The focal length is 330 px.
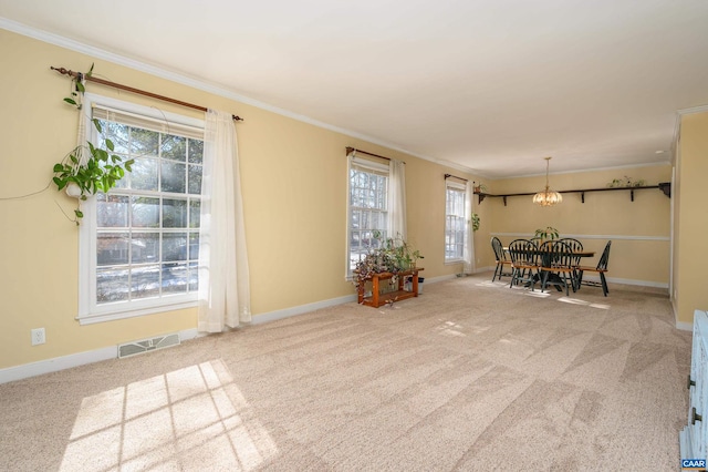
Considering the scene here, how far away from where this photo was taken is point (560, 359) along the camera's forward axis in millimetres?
2893

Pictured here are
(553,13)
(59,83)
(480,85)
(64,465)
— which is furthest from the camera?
(480,85)

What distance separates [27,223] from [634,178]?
31.4 ft

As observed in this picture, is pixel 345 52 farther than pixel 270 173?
No

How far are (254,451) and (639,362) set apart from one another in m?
3.17

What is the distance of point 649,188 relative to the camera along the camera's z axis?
266 inches

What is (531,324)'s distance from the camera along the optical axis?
396 centimetres

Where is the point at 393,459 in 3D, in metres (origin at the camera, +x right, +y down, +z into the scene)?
(0.19, 1.09, 1.63)

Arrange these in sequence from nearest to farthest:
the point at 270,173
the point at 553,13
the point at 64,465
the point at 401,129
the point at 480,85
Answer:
the point at 64,465 < the point at 553,13 < the point at 480,85 < the point at 270,173 < the point at 401,129

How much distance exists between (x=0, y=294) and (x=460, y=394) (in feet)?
11.0

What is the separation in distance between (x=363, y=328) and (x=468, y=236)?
490 centimetres

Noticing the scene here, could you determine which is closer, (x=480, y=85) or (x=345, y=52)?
(x=345, y=52)

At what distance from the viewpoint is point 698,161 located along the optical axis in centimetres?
381

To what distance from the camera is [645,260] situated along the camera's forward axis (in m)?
6.84

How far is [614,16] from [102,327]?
451 centimetres

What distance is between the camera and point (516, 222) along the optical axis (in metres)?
8.61

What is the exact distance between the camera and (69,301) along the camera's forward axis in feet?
8.72

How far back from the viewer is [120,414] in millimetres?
2006

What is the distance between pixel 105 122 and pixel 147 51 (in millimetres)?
700

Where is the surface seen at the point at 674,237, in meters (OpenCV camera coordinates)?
(4.89, 0.03, 5.06)

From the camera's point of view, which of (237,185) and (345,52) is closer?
(345,52)

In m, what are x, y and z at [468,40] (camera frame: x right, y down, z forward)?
(0.88, -1.50, 2.54)

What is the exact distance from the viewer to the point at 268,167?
13.0 ft
